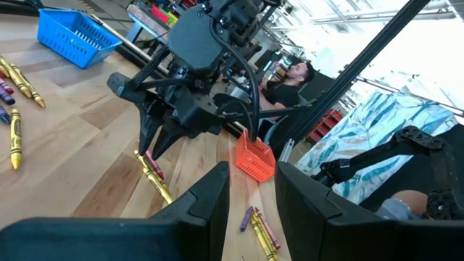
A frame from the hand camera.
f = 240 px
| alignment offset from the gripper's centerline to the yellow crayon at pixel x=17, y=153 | left by 23.9 cm, down by 4.9 cm |
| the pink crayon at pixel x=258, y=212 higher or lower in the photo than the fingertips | lower |
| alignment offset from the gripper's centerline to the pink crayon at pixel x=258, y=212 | right by 3.9 cm, down by 26.5 cm |
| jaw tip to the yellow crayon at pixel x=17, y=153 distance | 27.4 cm |
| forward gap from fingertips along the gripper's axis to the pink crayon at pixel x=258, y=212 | 30.0 cm |
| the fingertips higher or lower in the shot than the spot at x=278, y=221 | higher |
